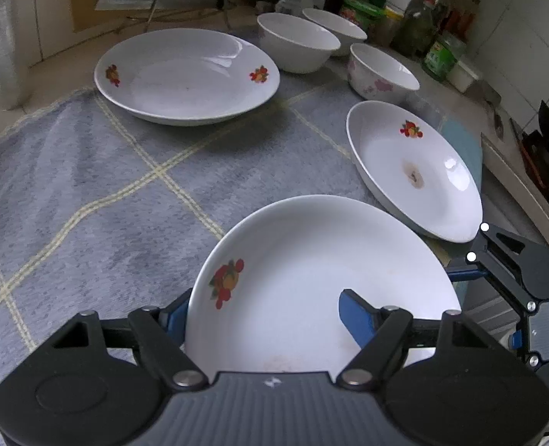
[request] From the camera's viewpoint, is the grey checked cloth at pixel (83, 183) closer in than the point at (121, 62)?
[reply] Yes
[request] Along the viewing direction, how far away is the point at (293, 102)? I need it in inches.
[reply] Roughly 11.6 in
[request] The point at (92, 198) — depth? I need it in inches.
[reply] Roughly 6.7 in
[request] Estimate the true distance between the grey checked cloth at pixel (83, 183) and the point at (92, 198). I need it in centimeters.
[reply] Roughly 1.8 cm
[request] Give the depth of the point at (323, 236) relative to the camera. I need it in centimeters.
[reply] Roughly 17.7 cm
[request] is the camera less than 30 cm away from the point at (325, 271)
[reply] Yes
